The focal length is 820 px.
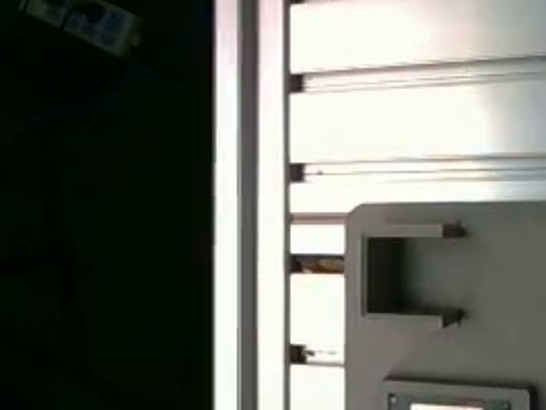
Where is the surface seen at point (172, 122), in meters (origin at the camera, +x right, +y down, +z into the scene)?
(-0.159, -0.129, 1.281)

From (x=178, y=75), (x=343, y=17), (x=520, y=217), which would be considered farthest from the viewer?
(x=178, y=75)

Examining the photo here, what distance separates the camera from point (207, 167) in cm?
125.4

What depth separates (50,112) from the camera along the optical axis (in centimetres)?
138.1

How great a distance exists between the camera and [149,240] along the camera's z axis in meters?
1.29

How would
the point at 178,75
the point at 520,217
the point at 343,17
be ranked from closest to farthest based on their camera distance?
the point at 520,217
the point at 343,17
the point at 178,75

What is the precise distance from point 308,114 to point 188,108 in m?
0.94

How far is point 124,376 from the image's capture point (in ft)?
4.27

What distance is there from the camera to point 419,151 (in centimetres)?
32.4

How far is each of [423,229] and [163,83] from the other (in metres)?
1.04

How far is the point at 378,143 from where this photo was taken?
0.33 metres

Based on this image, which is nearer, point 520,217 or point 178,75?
point 520,217

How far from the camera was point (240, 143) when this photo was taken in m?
0.35

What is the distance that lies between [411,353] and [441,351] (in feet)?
0.04

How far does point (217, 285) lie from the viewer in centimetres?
35.8

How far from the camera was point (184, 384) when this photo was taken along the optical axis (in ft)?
4.12

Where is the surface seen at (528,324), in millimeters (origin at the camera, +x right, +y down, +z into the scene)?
(95, 44, 304)

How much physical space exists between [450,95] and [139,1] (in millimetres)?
1072

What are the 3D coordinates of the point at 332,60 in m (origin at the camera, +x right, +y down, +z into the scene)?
(0.025, -0.060, 0.340)

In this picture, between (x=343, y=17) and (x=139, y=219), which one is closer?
(x=343, y=17)

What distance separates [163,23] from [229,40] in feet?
3.19

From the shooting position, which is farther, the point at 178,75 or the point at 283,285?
the point at 178,75

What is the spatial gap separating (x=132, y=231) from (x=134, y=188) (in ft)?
0.23
